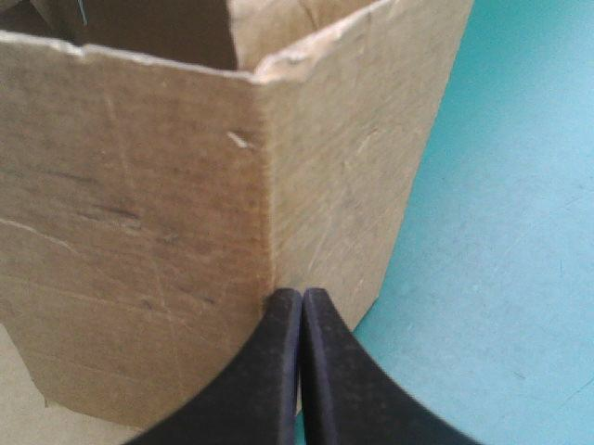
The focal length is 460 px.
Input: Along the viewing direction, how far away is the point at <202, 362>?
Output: 0.152 m
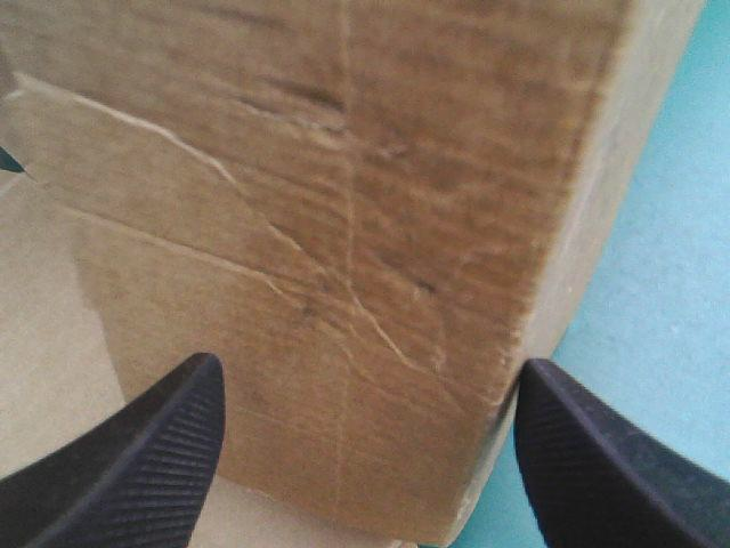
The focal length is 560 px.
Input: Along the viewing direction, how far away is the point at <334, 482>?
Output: 0.160 m
